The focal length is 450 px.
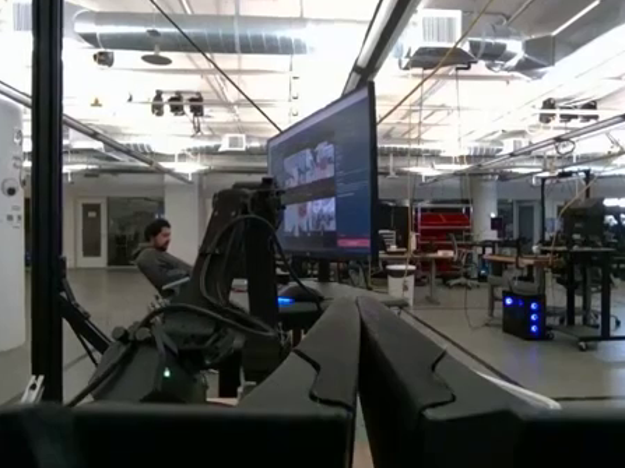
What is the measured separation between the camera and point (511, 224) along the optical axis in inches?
234.67

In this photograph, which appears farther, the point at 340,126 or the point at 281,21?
the point at 281,21

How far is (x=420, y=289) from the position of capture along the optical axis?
6.414 metres

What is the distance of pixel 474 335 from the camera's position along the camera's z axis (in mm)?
4627

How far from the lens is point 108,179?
18.459 feet

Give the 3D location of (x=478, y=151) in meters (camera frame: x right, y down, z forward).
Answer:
(2.172, -1.076, 5.916)

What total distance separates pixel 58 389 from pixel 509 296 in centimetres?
474.5

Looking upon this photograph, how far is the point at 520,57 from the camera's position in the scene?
398.4 cm

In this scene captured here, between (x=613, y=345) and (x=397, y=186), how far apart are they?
9.849 ft

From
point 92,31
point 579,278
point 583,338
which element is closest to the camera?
point 92,31

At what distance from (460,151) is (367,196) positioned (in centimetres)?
519.4

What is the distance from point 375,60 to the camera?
10.377 ft

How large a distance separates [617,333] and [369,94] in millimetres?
4649

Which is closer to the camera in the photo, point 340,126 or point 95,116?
point 340,126

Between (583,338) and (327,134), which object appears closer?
(327,134)

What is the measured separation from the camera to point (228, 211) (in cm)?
57.8

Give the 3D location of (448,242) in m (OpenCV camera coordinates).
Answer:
(1.808, 0.113, 6.047)

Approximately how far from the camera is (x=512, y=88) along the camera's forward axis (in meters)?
5.282

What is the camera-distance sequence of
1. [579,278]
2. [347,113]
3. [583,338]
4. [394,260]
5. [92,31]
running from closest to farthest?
[347,113], [92,31], [583,338], [579,278], [394,260]

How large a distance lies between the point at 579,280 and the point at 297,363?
530.4 centimetres

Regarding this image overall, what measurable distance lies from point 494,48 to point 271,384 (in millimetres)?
4424

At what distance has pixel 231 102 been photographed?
5425 mm

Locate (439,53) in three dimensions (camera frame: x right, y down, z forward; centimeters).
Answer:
(105.7, -149.8, 376.3)
